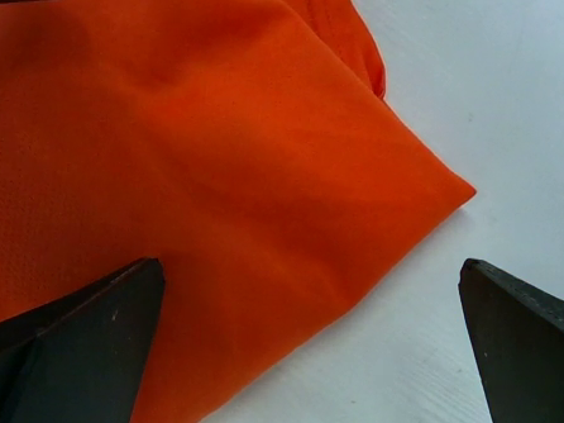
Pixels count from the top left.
What distance is the cloth seen at (183, 113) from the robot's fingertips? 66 millimeters
